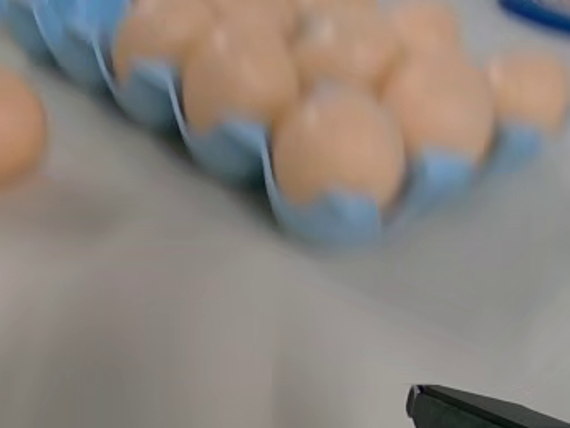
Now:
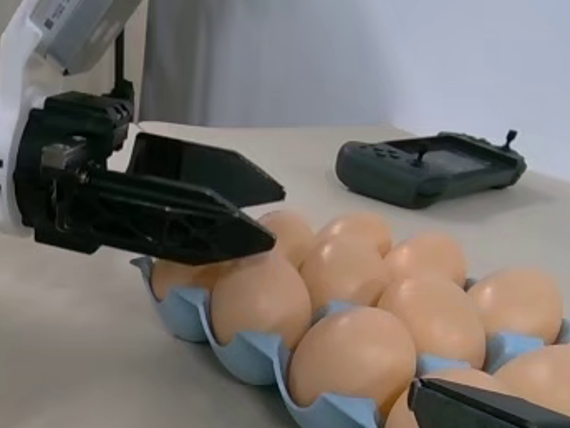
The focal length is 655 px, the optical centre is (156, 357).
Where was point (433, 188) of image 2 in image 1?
out of view
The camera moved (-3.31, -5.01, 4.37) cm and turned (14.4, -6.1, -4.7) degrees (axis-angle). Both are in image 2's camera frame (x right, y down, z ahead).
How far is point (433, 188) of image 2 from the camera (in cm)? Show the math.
In image 1: out of view, so can't triangulate
Depth by eye: about 55.9 cm
